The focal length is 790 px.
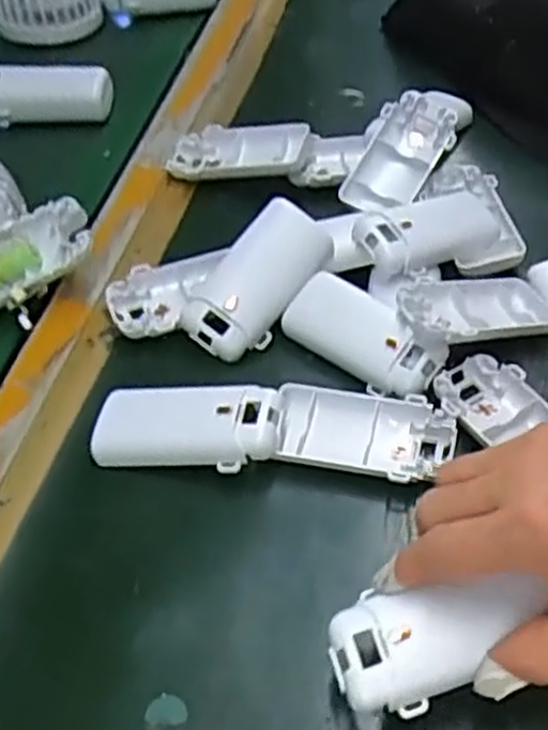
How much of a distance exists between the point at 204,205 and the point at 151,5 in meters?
0.30

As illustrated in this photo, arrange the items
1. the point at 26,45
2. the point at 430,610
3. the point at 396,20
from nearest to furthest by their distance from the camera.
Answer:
the point at 430,610
the point at 396,20
the point at 26,45

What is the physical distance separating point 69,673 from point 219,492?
108 millimetres

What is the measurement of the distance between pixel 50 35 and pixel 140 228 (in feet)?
1.00

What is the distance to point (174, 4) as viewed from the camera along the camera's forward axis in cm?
78.3

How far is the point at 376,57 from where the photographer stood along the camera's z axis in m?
0.72

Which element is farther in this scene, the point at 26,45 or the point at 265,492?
the point at 26,45

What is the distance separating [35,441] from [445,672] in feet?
0.80

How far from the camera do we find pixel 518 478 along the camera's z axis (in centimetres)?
26.6

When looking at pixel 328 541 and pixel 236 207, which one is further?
pixel 236 207

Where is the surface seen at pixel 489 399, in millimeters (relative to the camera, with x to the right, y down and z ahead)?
(119, 19, 418)

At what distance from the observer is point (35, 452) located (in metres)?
0.42

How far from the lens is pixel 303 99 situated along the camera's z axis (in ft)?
2.23

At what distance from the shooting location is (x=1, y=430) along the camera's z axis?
0.44m

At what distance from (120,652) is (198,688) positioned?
0.129 ft

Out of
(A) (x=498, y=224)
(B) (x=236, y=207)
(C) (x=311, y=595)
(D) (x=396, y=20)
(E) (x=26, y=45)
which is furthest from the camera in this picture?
(E) (x=26, y=45)

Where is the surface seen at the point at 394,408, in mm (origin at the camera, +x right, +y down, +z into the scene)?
(65, 24, 409)

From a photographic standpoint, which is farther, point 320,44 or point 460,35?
point 320,44

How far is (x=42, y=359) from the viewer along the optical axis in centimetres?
47.1

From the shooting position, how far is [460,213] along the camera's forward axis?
0.51 m

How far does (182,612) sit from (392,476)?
0.11 meters

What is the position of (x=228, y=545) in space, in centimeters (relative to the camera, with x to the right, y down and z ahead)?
(-2.0, 8.7, 37.8)

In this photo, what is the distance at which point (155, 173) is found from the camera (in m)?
0.59
